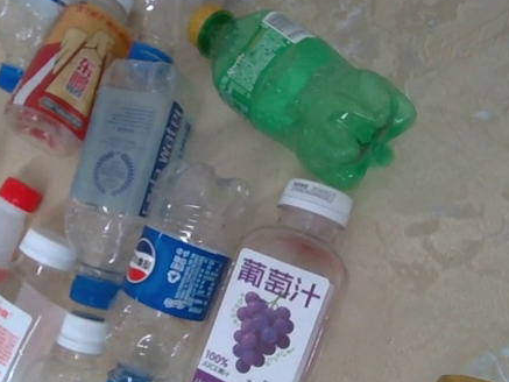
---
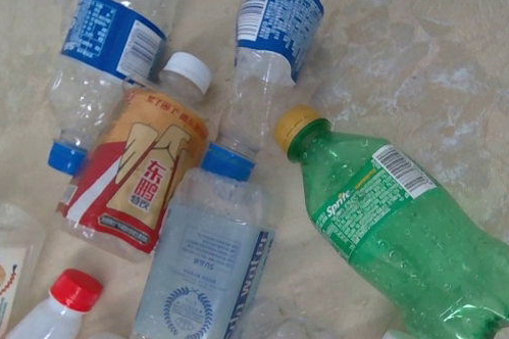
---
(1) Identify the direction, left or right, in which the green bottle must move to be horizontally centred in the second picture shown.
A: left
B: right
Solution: A
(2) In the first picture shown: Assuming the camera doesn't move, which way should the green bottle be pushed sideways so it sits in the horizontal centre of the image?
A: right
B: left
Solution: B
